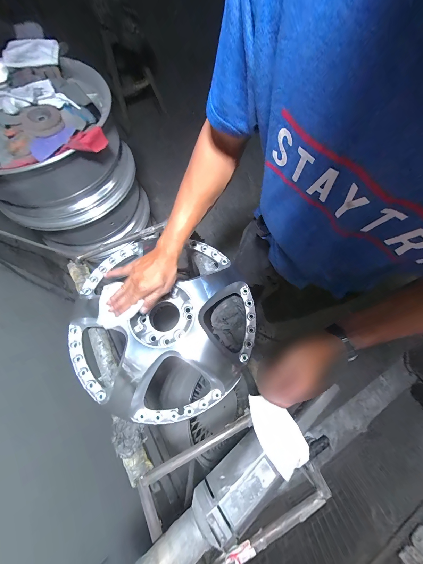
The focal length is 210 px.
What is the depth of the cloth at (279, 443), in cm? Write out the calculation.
Opposite edges: (249, 395), (293, 473)
Physical size ≈ 17.8 cm
Size in pixels = √((293 - 249)² + (473 - 395)²) = 90 px
Depth = focal length × physical size / size in pixels = 210 × 17.8 / 90 = 41.5 cm
